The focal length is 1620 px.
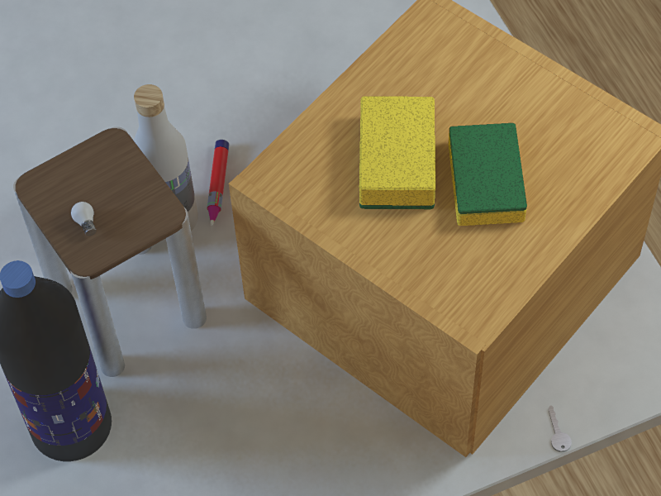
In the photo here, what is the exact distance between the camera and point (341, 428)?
1.726m

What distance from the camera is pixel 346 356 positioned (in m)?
1.731

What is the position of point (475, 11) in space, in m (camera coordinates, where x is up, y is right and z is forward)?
(0.297, 0.182, 2.028)

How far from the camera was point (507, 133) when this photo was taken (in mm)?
1611

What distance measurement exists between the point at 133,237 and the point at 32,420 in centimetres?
21.6

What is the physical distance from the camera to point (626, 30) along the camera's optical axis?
3.024m

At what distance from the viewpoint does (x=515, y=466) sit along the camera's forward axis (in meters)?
1.698

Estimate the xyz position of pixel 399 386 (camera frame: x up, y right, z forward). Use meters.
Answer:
(-0.145, 0.072, 1.690)

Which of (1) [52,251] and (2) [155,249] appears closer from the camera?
(1) [52,251]

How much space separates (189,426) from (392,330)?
273 millimetres

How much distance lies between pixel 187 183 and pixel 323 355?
243mm

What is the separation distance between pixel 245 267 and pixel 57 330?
11.37 inches

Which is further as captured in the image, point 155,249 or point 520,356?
point 155,249

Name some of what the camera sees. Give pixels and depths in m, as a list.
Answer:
- bulb (84, 217): 1.603 m
- sponge (487, 174): 1.585 m

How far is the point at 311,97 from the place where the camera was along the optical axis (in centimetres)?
196.3

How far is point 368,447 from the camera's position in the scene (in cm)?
171.3

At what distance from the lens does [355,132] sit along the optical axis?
1651 mm

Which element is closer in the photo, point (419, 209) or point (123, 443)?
point (419, 209)
